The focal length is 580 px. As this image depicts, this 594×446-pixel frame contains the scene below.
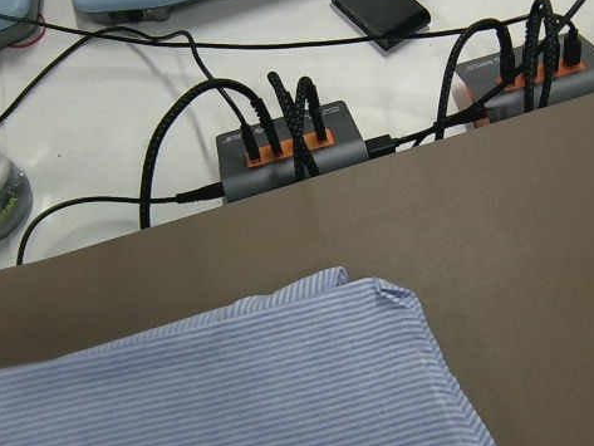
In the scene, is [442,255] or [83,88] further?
[83,88]

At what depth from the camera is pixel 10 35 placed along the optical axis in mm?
485

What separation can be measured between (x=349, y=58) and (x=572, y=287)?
0.898ft

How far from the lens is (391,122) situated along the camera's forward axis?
0.415 meters

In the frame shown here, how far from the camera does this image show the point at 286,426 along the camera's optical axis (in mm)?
220

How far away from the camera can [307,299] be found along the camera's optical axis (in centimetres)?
23.4

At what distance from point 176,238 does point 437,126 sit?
165 millimetres

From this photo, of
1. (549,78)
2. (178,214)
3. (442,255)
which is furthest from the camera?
(178,214)

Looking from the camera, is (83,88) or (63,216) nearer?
(63,216)

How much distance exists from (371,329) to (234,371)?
5.6 centimetres

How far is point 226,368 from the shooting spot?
230mm

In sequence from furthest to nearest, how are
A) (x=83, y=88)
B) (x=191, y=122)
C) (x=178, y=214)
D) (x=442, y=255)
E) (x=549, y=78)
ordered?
(x=83, y=88) > (x=191, y=122) > (x=178, y=214) > (x=549, y=78) > (x=442, y=255)

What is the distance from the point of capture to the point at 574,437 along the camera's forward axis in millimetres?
208

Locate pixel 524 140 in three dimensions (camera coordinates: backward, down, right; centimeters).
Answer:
(-27.2, -4.0, 10.9)

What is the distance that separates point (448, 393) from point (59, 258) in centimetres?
18.4

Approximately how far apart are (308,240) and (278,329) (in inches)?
1.95

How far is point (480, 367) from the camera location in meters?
0.227

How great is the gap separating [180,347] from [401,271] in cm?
9.8

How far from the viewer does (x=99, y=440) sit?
225 millimetres

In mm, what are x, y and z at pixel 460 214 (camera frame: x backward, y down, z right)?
(-259, -4, 74)

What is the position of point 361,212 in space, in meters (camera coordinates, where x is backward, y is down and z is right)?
(-0.267, -0.005, 0.030)

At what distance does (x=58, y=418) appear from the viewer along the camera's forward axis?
229 millimetres
